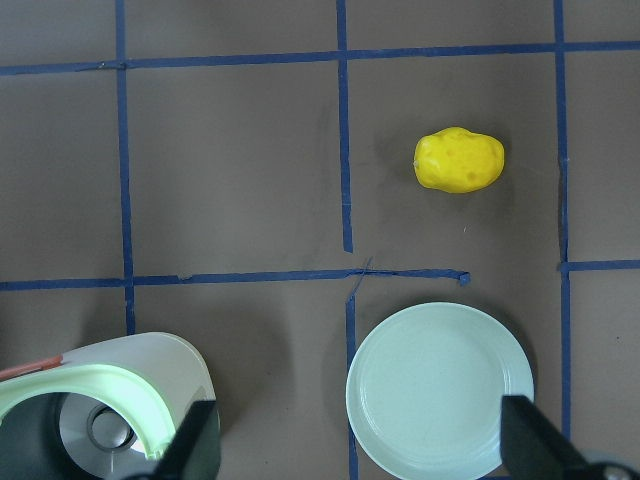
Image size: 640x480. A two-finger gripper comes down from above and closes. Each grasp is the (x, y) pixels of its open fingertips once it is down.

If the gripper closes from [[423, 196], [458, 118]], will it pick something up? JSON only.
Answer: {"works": true}

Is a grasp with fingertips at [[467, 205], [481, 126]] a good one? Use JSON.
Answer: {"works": true}

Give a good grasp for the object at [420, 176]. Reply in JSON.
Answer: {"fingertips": [[446, 202], [465, 122]]}

